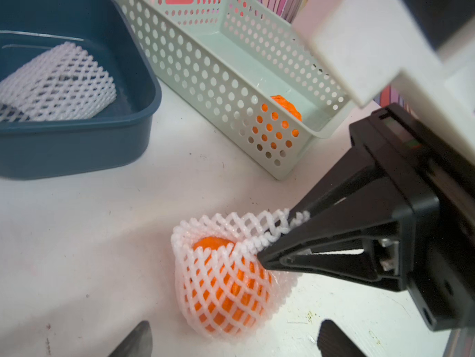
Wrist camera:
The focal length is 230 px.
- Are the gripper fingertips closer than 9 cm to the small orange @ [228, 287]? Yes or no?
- yes
